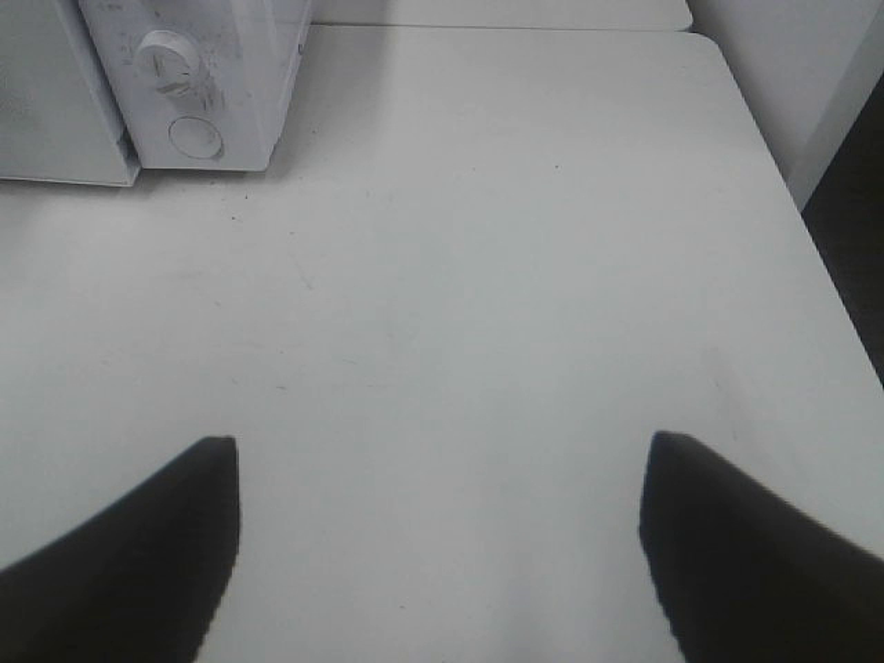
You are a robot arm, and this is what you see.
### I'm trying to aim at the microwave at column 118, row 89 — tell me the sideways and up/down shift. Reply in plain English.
Getting the TCP in line with the microwave takes 0.207 m left and 0.041 m up.

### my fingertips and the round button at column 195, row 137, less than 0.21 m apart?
Nope.

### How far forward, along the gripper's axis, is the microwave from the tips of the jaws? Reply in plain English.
Only counting the approach direction, the microwave is forward of the fingertip plane by 0.386 m.

